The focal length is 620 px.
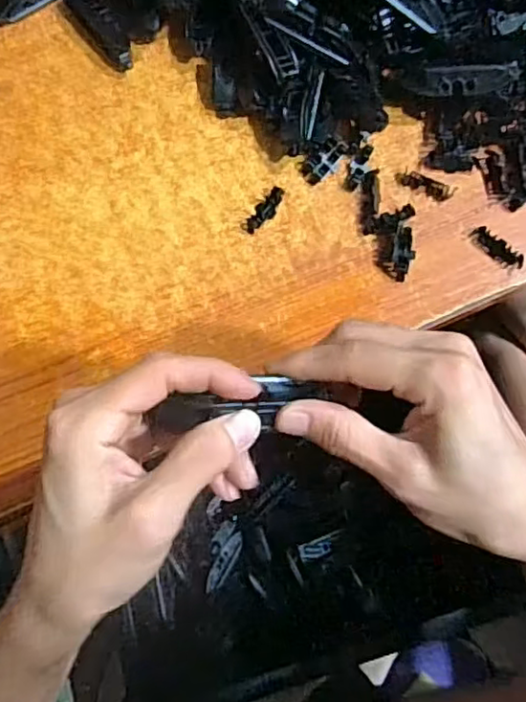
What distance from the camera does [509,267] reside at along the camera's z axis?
0.378 m

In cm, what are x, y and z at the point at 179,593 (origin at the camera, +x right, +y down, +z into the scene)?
(-9.2, 26.0, 74.7)

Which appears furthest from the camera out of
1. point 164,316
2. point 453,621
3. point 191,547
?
point 191,547

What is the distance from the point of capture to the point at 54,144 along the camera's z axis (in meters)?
0.403

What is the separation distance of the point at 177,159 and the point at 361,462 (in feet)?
0.805

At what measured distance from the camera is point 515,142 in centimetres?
38.8

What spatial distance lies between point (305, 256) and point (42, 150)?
19.2cm

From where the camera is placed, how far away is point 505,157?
38.9 cm

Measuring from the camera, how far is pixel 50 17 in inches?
16.55

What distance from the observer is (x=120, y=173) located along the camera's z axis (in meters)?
0.398

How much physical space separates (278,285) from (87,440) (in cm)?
18.4

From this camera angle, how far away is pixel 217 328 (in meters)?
0.380

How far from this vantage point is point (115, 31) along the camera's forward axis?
1.327 ft

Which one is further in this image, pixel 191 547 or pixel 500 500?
pixel 191 547

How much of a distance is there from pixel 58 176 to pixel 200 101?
0.109 meters

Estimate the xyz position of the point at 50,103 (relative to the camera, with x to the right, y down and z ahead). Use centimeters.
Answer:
(-14.9, -17.4, 40.9)

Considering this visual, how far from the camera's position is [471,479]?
0.776ft

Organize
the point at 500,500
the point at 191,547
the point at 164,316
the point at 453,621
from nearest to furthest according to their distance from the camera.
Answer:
the point at 500,500 < the point at 164,316 < the point at 453,621 < the point at 191,547

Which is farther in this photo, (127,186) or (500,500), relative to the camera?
(127,186)

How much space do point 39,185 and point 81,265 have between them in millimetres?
66

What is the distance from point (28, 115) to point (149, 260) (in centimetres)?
14.0

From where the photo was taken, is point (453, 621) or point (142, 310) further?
point (453, 621)

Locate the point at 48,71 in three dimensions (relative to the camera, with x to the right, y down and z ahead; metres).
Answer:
(-0.153, -0.200, 0.414)
